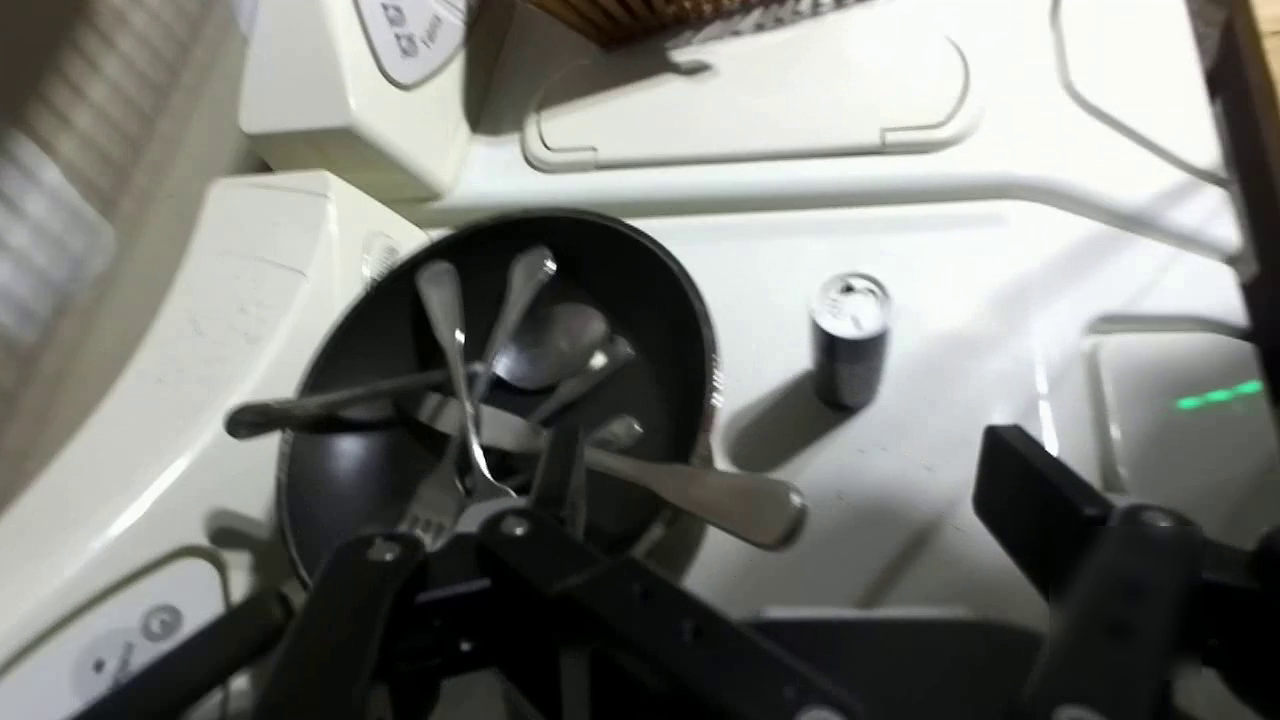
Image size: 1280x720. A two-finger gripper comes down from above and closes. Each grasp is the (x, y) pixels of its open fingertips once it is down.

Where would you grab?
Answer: [[789, 333], [910, 338]]

